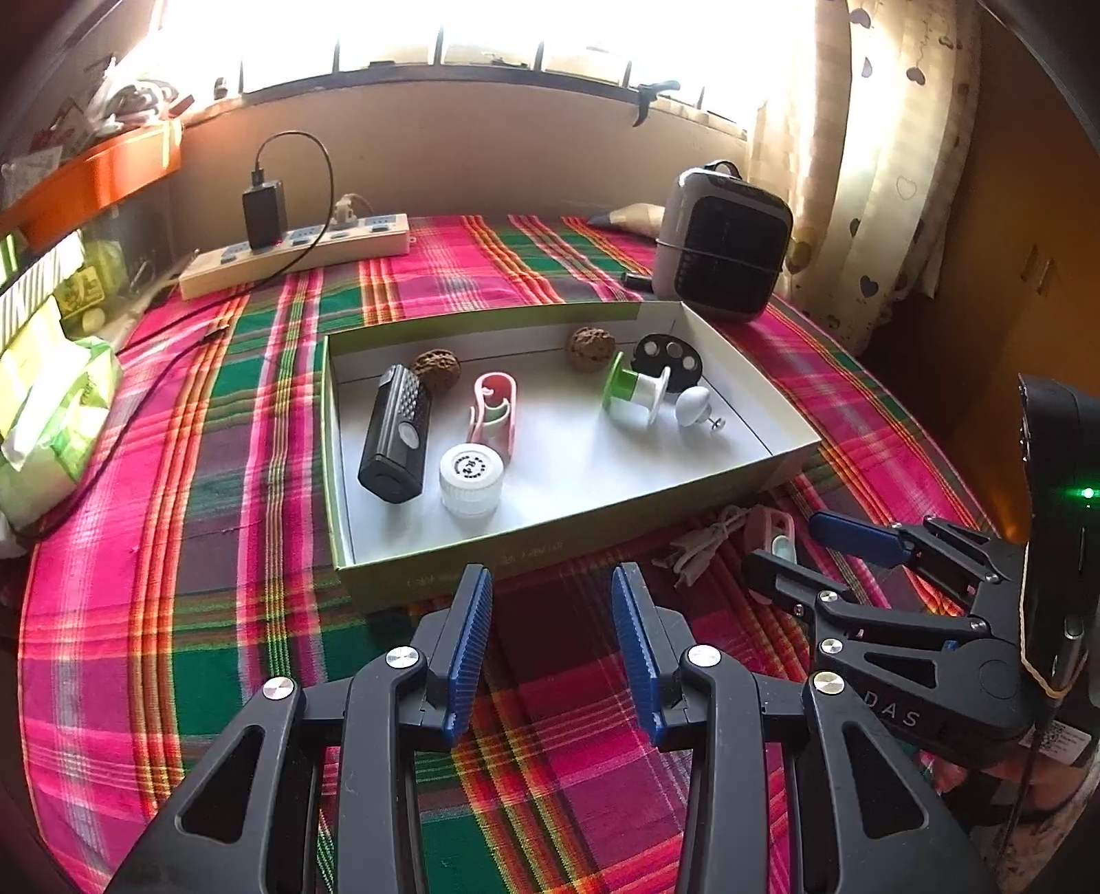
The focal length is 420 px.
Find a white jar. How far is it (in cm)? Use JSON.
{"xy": [471, 478], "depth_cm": 16.8}
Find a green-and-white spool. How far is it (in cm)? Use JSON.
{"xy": [633, 396], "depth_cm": 22.4}
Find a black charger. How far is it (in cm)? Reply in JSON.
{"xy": [265, 212], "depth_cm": 28.5}
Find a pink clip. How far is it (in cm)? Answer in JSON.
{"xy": [496, 413], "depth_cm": 20.6}
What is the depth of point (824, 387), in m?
0.317
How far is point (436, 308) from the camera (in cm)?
29.3
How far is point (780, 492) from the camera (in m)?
0.219
